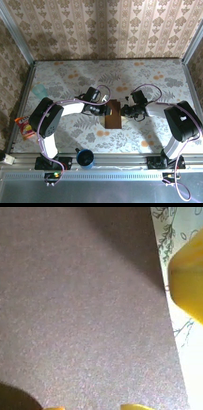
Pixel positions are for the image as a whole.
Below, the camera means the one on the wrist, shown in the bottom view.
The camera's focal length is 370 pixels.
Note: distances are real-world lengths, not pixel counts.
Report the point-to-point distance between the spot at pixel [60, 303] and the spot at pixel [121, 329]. About 31mm.
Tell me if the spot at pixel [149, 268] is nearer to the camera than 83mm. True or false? false
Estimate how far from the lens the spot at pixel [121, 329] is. Roughly 138mm from the viewpoint.
